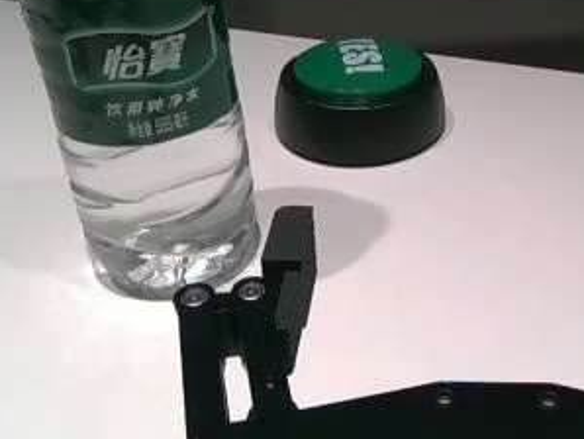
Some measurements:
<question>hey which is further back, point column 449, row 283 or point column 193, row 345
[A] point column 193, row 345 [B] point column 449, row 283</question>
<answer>[B] point column 449, row 283</answer>
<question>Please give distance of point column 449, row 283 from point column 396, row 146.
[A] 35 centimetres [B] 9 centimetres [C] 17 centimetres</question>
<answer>[B] 9 centimetres</answer>
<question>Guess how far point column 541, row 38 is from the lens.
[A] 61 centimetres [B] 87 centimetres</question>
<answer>[B] 87 centimetres</answer>
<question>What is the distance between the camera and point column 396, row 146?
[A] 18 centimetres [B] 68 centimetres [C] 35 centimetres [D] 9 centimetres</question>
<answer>[C] 35 centimetres</answer>
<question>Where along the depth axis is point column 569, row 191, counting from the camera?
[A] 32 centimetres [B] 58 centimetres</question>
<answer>[A] 32 centimetres</answer>
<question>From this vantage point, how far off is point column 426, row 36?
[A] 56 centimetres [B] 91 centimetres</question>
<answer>[B] 91 centimetres</answer>
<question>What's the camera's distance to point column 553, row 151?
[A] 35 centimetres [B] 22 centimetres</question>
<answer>[A] 35 centimetres</answer>
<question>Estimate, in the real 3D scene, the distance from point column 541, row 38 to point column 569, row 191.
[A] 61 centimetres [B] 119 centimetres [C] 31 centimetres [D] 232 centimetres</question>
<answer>[A] 61 centimetres</answer>
